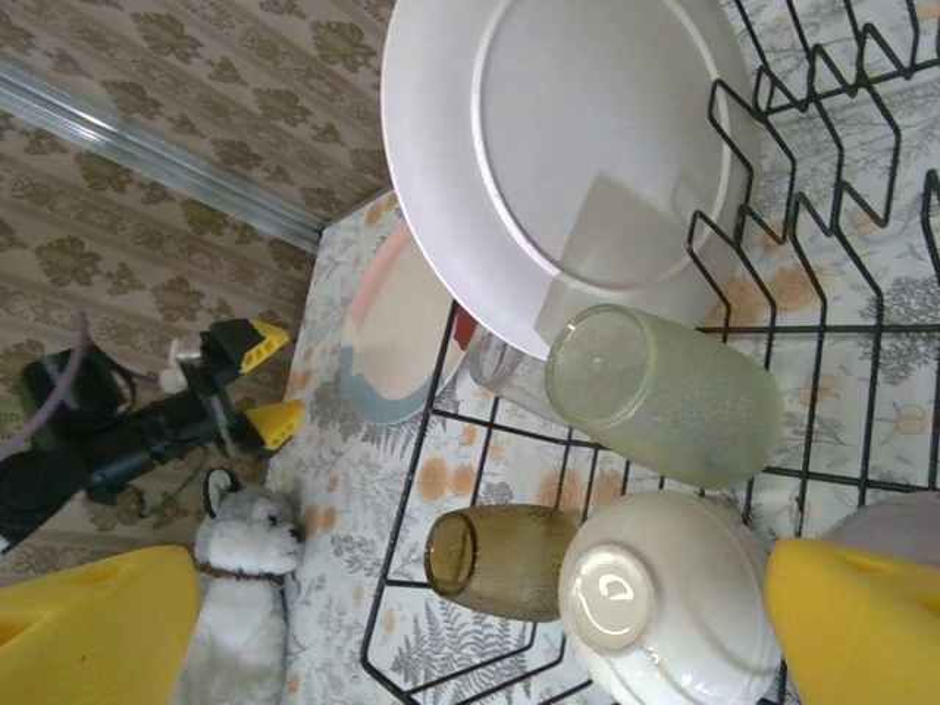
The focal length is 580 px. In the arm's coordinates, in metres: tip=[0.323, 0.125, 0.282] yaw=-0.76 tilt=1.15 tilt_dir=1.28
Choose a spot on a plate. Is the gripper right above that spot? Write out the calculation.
Plate: at (555, 150)
Spot straight below the gripper: (905, 627)
Gap right in the image ≈ -0.043 m
Gap up in the image ≈ 0.212 m
Image right, in the arm's axes = (cos(yaw), sin(yaw)) = (cos(-0.76), sin(-0.76)) = (0.725, -0.689)
Image up, in the arm's axes = (-sin(yaw), cos(yaw)) = (0.689, 0.725)
Move = gap right · image right + gap up · image up = -0.043 · (0.725, -0.689) + 0.212 · (0.689, 0.725) = (0.115, 0.183) m
Target = tip + move = (0.323, 0.125) + (0.115, 0.183) = (0.438, 0.308) m
Distance to move = √(0.115² + 0.183²) = 0.216 m
Lined up (within 0.02 m)? 0.216 ≥ 0.02, so no
